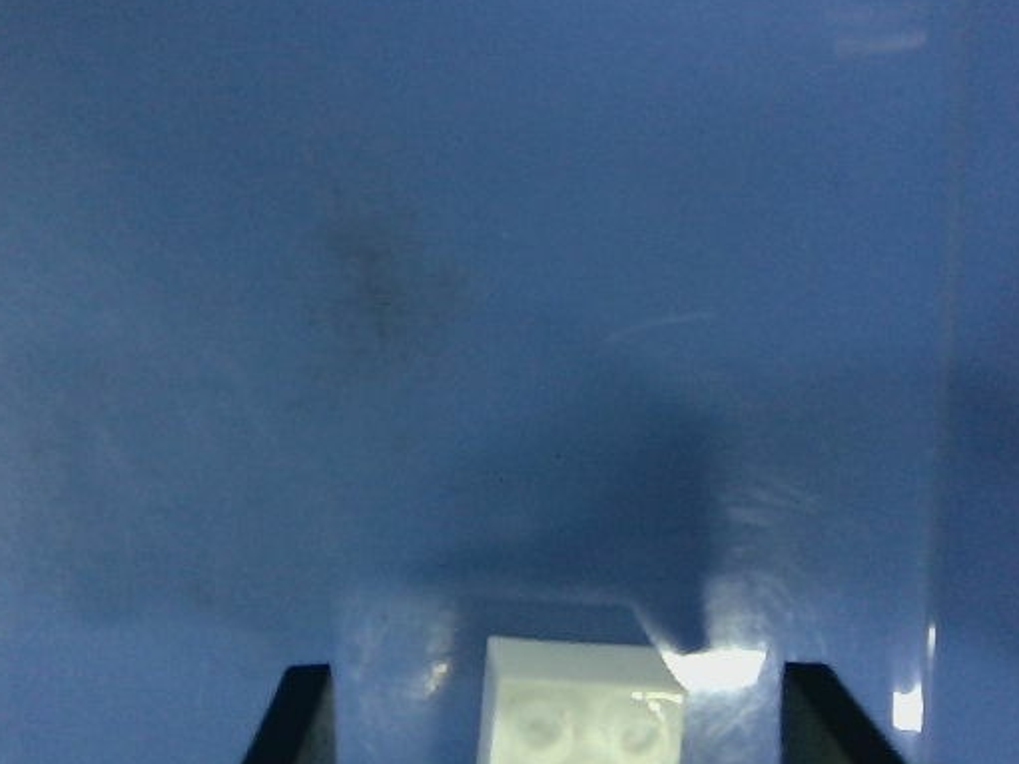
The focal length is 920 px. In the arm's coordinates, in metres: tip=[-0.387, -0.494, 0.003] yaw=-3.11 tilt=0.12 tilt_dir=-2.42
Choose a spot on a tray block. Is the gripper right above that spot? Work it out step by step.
Tray block: pixel (579, 745)
Where the gripper would land: (563, 692)
Gap right in the picture ~ 0.001 m
Gap up in the picture ~ -0.005 m
Picture right, in the arm's axes = (cos(yaw), sin(yaw)) = (cos(-3.11), sin(-3.11)) = (-1.000, -0.032)
Picture up, in the arm's axes = (-sin(yaw), cos(yaw)) = (0.032, -1.000)
Move = gap right * picture right + gap up * picture up = 0.001 * (-1.000, -0.032) + (-0.005) * (0.032, -1.000) = (-0.001, 0.005) m
Goal = tip + move = (-0.387, -0.494) + (-0.001, 0.005) = (-0.388, -0.489) m
Length of the move = sqrt((-0.001)**2 + 0.005**2) = 0.005 m
Lined up (within 0.02 m)? 0.005 < 0.02, so yes
